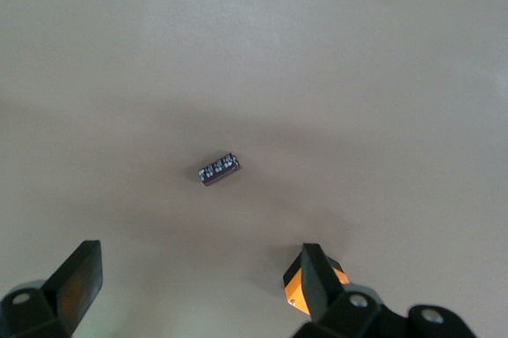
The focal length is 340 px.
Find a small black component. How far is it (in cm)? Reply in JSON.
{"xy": [223, 166], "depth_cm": 53.5}
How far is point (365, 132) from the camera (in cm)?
54.2
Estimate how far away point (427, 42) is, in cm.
51.2
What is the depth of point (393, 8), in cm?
50.4
